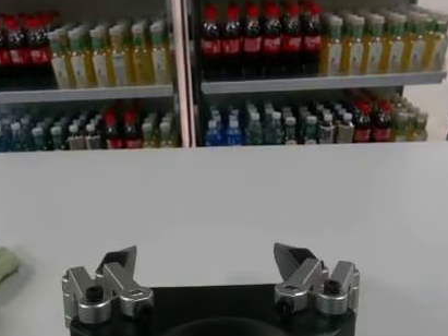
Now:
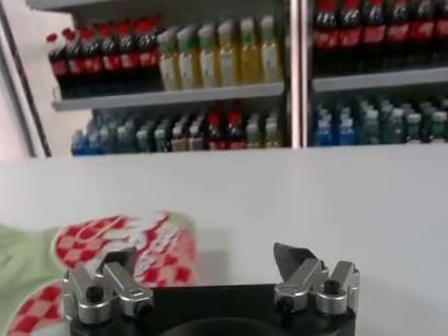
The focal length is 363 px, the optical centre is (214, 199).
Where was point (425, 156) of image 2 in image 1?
[228, 157]
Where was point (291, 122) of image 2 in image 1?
[180, 123]
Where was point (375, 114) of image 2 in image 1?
[257, 116]
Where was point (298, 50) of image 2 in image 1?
[183, 56]
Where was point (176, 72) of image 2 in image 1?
[68, 70]
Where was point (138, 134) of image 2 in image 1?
[34, 131]
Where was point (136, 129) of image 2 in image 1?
[32, 125]
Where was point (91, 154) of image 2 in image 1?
out of view
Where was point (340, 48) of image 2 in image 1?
[223, 55]
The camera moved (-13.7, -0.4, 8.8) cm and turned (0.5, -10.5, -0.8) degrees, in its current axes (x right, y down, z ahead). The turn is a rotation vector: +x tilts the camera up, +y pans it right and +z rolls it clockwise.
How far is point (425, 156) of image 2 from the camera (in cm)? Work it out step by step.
Match in image 1: (228, 157)
Lens distortion: small
Without the rotation = (228, 157) rotated by (-0.5, 10.5, 0.8) degrees = (296, 160)
Shift in x = 296 − 425 = -129 px
Pixels from centre = 296 − 214 = 82 px
Depth = (focal length × move right − pixels from centre × move ahead) / shift = (363 × (-13.7) − 82 × 8.8) / (-129) = (-4973.1 − 721.6) / (-129) = -5694.7 / (-129) = 44.1 cm
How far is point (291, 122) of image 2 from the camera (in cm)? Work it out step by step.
Match in image 1: (180, 123)
Lens distortion: small
Without the rotation = (180, 123) rotated by (-0.5, 10.5, 0.8) degrees = (248, 126)
Shift in x = 248 − 291 = -43 px
Pixels from centre = 248 − 214 = 34 px
Depth = (focal length × move right − pixels from centre × move ahead) / shift = (363 × (-13.7) − 34 × 8.8) / (-43) = (-4973.1 − 299.2) / (-43) = -5272.3 / (-43) = 122.6 cm
